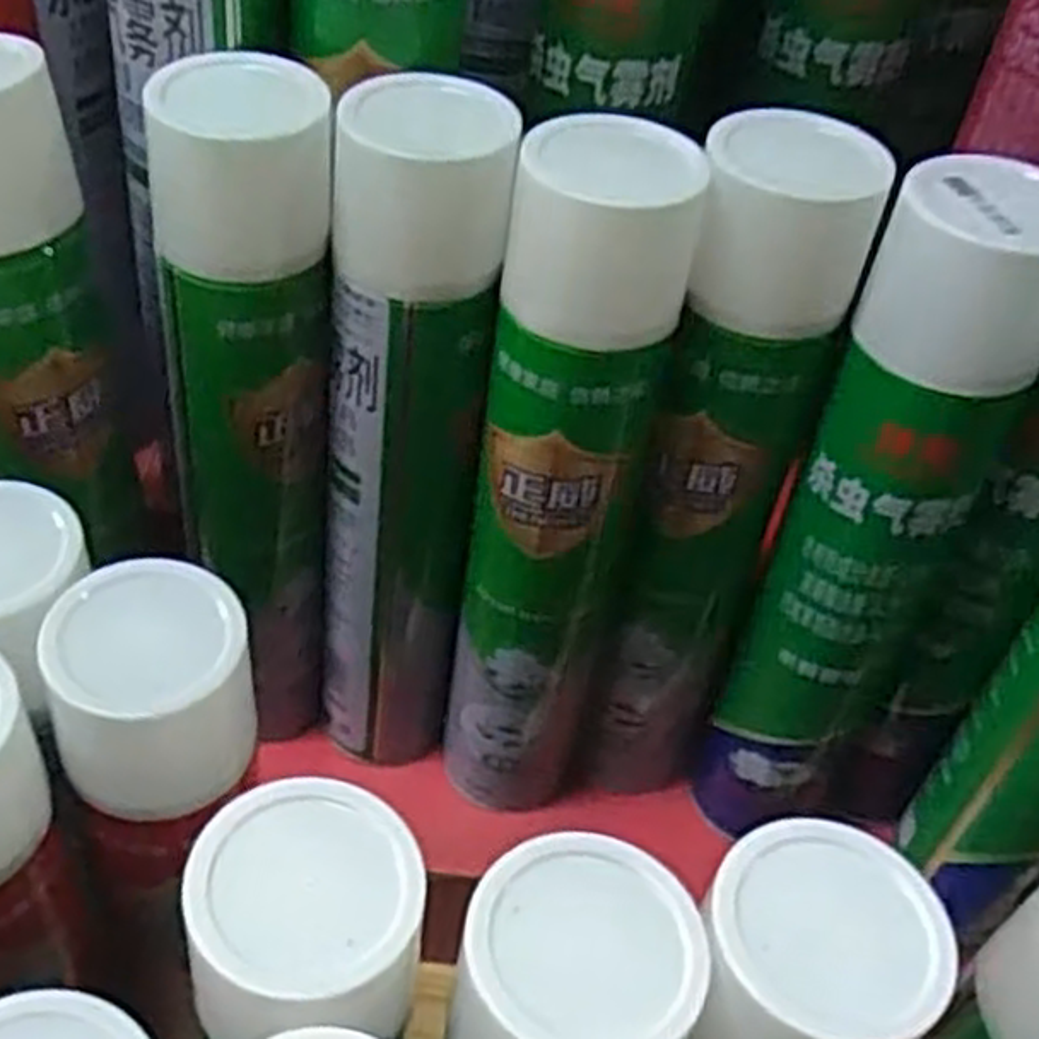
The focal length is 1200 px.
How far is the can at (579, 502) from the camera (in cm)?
50.4
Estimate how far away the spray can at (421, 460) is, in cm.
51.7
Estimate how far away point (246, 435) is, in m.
0.489
